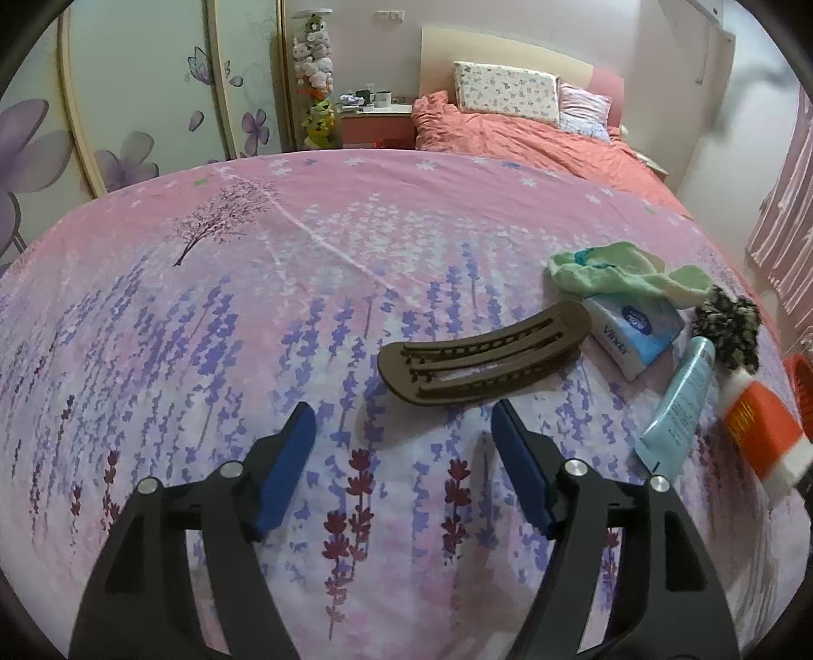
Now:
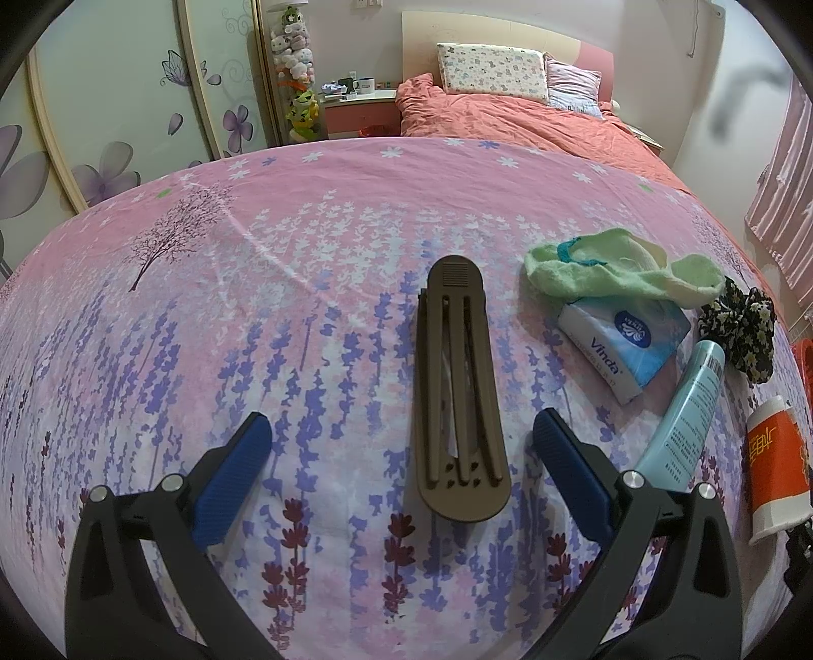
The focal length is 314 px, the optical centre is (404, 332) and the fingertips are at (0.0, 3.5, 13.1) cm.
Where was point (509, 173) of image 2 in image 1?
[530, 191]
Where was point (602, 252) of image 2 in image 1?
[611, 260]
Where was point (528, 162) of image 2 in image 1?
[546, 183]
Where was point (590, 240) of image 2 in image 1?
[601, 251]
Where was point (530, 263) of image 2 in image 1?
[552, 266]
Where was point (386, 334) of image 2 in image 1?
[438, 314]
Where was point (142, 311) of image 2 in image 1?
[190, 284]
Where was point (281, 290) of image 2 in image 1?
[340, 273]
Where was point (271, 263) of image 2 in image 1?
[328, 249]
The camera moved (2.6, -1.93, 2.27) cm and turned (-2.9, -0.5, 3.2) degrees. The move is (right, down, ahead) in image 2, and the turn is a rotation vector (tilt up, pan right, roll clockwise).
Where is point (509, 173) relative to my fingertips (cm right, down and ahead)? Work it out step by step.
In image 1: (530, 191)
Lens distortion: too large to triangulate
Estimated depth ≈ 23.4 cm
Right of the camera ≈ 9.0 cm
Down from the camera ≈ -13.7 cm
From the fingertips = (right, down, depth) − fingertips = (9.0, -13.7, 23.4) − (0.0, 3.5, 13.1) = (9.0, -17.2, 10.3) cm
Between the fingers? no
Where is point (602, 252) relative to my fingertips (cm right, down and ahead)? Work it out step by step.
In image 1: (611, 260)
Lens distortion: too large to triangulate
Estimated depth ≈ 15.0 cm
Right of the camera ≈ 11.3 cm
Down from the camera ≈ -4.6 cm
From the fingertips = (right, down, depth) − fingertips = (11.3, -4.6, 15.0) − (0.0, 3.5, 13.1) = (11.3, -8.1, 1.9) cm
Between the fingers? no
